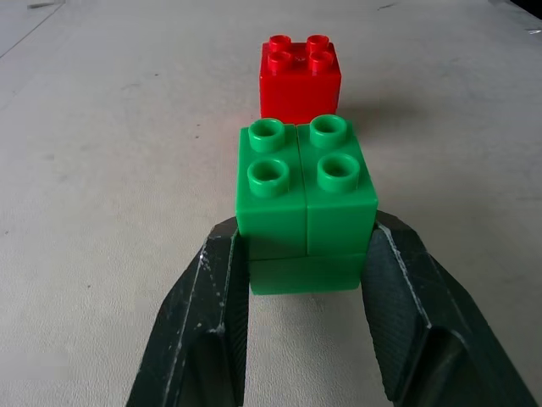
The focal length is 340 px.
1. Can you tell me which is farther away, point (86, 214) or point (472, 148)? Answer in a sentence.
Point (472, 148) is the farther one.
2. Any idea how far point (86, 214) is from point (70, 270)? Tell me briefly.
Estimated: 2.5 centimetres.
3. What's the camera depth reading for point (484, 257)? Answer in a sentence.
It's 11.0 centimetres away.
